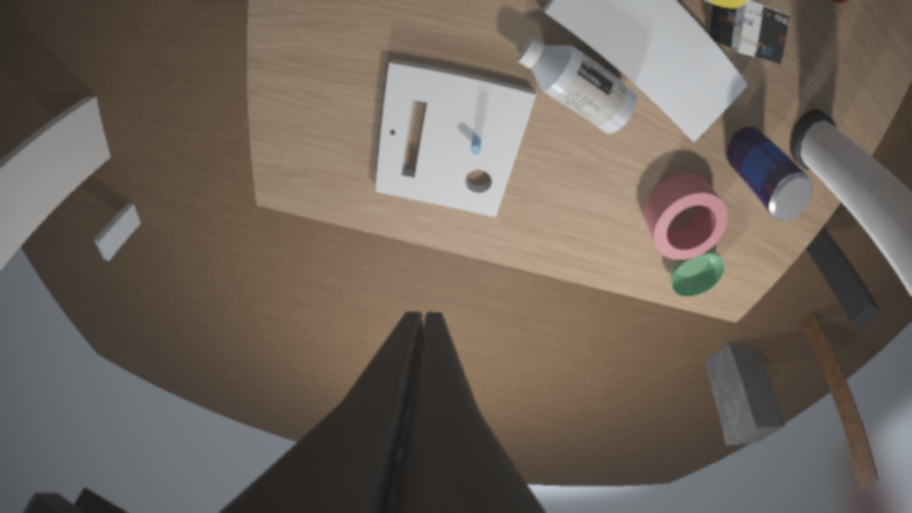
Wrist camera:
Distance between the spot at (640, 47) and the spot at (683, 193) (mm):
186
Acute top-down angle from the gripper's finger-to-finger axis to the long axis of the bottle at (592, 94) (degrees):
27
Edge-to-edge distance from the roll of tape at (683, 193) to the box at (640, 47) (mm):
56
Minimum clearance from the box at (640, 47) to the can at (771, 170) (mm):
49
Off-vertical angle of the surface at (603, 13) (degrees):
90
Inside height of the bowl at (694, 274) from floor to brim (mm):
30
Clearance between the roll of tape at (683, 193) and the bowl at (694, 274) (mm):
15
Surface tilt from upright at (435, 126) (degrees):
90
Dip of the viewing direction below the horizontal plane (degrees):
47
